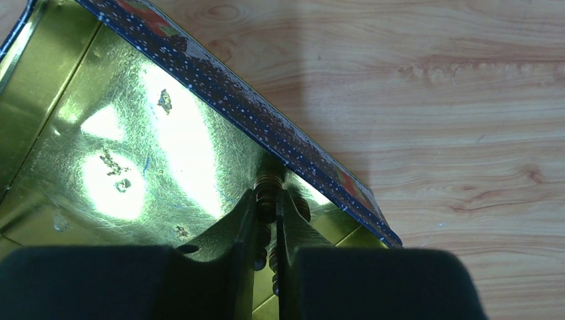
[request] Depth reading at pixel x=319, y=169?
A: 11 cm B: 18 cm C: 30 cm
[reply] A: 11 cm
[request] Depth order question: does pixel x=237, y=95 come after pixel x=227, y=151 going away from the camera?
A: No B: Yes
[reply] A: No
[request] Do you think pixel x=396, y=247 or pixel x=336, y=97 is closer to the camera?
A: pixel x=396, y=247 B: pixel x=336, y=97
[reply] A: pixel x=396, y=247
